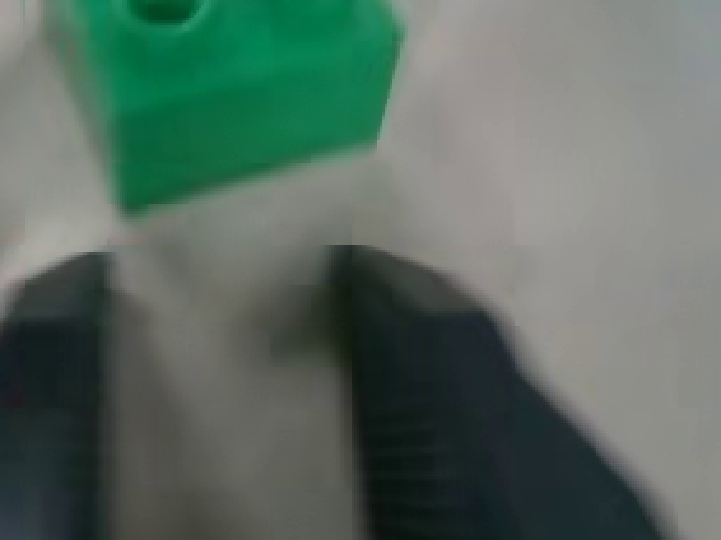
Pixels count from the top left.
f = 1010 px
Of the point at (681, 309) and the point at (199, 508), the lower depth value goes to the point at (199, 508).
The camera sees the point at (686, 276) at a depth of 11.5 cm.
The point at (686, 276) lies at a distance from the point at (128, 513) of about 6.4 cm.
The point at (128, 513) is at a depth of 9.1 cm.
As far as I can tell, the point at (169, 482) is 9.3 cm from the camera.
The point at (312, 85) has a depth from the camera of 10.1 cm.
In camera coordinates, the point at (284, 42) has a depth of 9.8 cm.
